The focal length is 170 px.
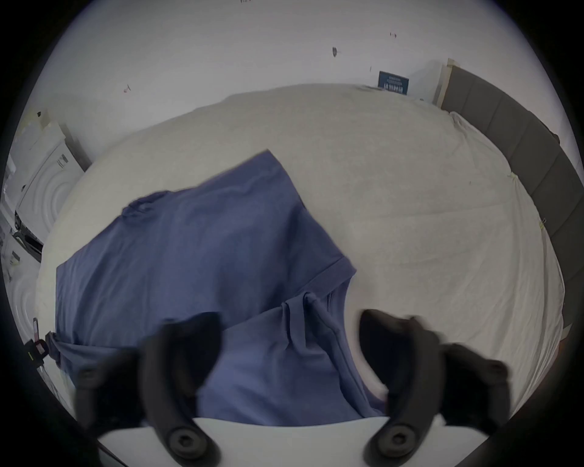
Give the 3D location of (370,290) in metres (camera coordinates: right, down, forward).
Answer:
(0.073, 0.053, 0.145)

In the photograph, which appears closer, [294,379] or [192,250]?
[294,379]

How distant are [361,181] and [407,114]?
1.354 ft

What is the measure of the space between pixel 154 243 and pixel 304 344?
196mm

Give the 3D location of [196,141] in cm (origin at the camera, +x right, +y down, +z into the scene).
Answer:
(-21.4, -20.8, 31.4)

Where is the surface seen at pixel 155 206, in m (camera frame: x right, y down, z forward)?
(-0.187, -0.037, 0.187)

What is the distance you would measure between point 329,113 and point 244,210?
1.089 ft

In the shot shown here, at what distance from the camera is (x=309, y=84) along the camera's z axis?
548 millimetres

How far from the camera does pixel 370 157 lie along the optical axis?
0.240 metres

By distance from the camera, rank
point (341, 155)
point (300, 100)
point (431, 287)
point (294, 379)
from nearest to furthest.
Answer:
1. point (294, 379)
2. point (431, 287)
3. point (341, 155)
4. point (300, 100)

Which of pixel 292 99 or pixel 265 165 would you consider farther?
pixel 292 99

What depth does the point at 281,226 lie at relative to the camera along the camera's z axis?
0.163 meters

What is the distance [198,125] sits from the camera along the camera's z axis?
1.229 ft

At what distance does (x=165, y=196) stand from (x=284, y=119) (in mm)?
284

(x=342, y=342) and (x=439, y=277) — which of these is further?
(x=439, y=277)

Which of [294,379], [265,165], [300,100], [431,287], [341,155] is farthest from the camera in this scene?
[300,100]

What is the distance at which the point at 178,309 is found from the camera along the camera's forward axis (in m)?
0.129

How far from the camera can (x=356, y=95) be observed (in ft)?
1.427

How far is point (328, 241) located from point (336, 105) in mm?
419

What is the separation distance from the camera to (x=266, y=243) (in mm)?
156

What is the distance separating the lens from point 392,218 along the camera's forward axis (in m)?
0.182

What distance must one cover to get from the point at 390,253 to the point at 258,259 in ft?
0.433

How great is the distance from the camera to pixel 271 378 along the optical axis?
0.345 ft
